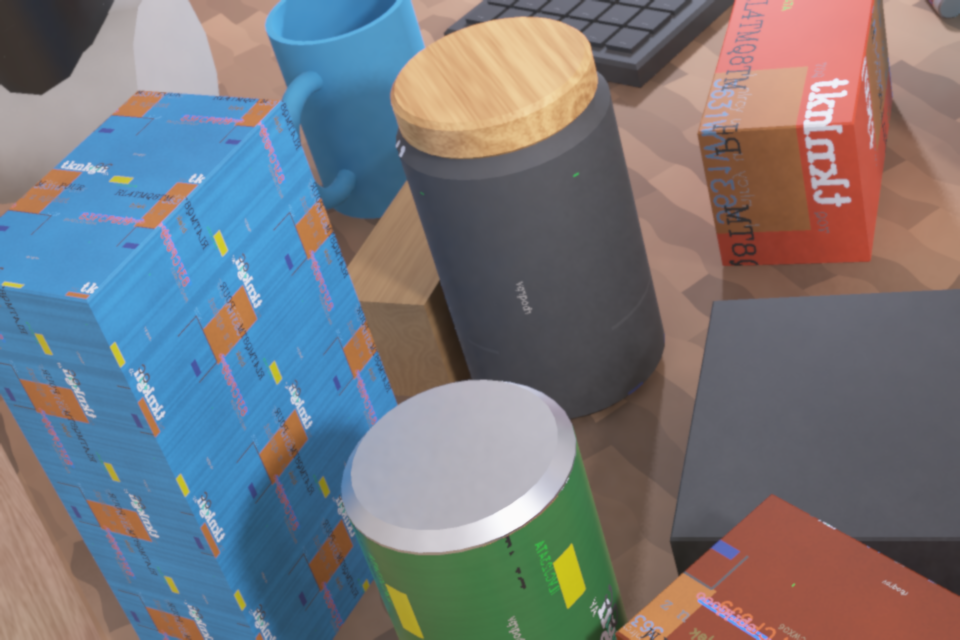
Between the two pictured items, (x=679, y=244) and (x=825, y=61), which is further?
(x=679, y=244)

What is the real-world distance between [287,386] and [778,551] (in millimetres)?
170

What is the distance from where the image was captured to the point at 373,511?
42.8 cm

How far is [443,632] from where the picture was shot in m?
0.438

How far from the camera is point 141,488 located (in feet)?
1.621

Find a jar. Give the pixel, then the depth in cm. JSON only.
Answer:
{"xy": [530, 211], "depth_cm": 55.6}

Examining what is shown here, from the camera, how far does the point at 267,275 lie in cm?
50.6

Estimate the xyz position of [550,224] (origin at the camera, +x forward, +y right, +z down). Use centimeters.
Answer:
(56.1, 2.4, -3.3)

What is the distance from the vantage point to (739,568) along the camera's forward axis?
0.442 m

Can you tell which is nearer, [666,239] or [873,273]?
[873,273]

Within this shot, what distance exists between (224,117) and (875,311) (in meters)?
0.227

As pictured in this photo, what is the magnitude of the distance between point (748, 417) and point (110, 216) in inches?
8.30

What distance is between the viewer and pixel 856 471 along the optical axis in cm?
49.3

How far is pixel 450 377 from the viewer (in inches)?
25.28

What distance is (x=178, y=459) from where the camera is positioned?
0.480 metres

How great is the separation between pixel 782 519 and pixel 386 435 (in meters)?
0.113

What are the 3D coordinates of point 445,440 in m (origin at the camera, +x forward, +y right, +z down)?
(0.443, -0.009, 0.033)

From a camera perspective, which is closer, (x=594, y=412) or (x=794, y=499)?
(x=794, y=499)
